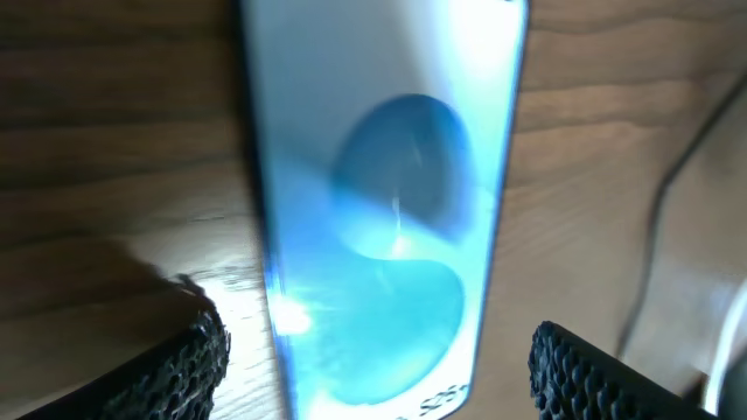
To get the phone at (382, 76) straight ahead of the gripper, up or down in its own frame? Go up.
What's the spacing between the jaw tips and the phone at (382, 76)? 6.5 cm from the fingertips.
